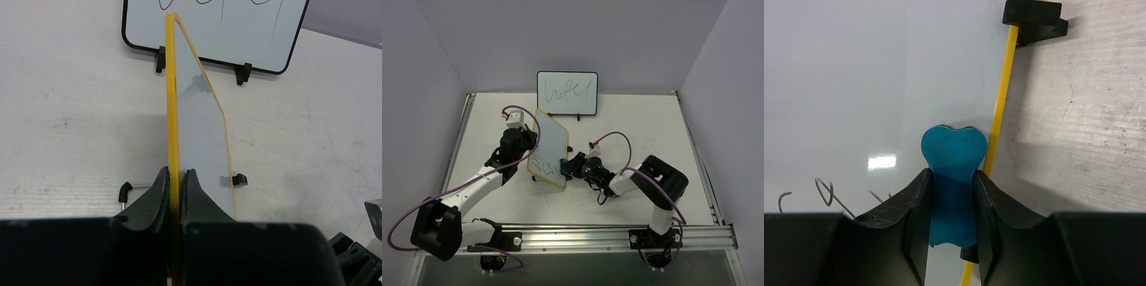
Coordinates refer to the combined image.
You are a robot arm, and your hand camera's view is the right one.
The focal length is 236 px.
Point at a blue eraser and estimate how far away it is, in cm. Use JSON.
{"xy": [954, 149], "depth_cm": 13.6}
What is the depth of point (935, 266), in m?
0.16
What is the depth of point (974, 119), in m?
0.17
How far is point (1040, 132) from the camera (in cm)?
15.2
